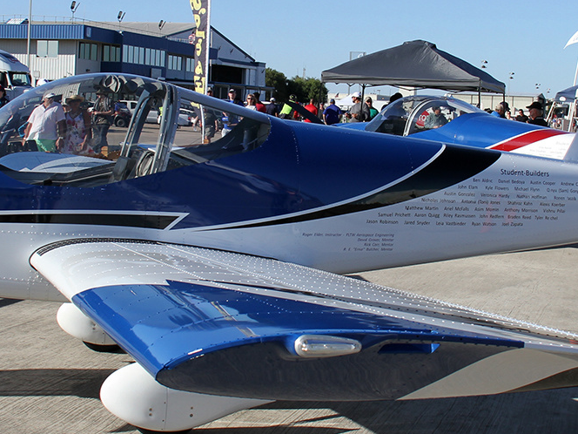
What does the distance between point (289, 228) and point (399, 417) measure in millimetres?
1257

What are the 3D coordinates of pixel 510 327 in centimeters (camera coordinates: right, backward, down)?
(86, -323, 43)

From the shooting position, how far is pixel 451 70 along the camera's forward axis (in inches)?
908

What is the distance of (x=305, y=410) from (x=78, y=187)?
176 cm

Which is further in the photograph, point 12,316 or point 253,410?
point 12,316

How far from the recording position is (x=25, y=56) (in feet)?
180

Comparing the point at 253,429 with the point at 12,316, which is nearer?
the point at 253,429

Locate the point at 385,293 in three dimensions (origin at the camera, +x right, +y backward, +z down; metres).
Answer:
(0.46, -3.96, 0.36)

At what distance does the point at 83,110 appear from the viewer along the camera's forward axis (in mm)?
4694

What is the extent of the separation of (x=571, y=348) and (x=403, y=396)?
57 centimetres

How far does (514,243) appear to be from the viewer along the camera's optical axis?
17.9 ft

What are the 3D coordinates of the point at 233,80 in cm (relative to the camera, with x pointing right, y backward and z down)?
(-523, -8022, -1295)

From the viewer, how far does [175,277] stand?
12.3 ft

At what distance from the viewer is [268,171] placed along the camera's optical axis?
4945 mm

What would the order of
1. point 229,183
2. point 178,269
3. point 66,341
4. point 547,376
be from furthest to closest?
point 66,341 > point 229,183 > point 178,269 > point 547,376

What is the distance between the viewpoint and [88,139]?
4.69 metres

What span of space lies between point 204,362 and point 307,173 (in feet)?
8.56

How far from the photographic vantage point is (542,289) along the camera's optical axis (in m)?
7.99

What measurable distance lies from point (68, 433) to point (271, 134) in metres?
2.05

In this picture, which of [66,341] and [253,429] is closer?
[253,429]

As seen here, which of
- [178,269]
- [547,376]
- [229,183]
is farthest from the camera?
[229,183]

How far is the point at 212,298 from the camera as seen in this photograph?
10.9ft

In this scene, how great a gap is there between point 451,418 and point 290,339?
2291 mm
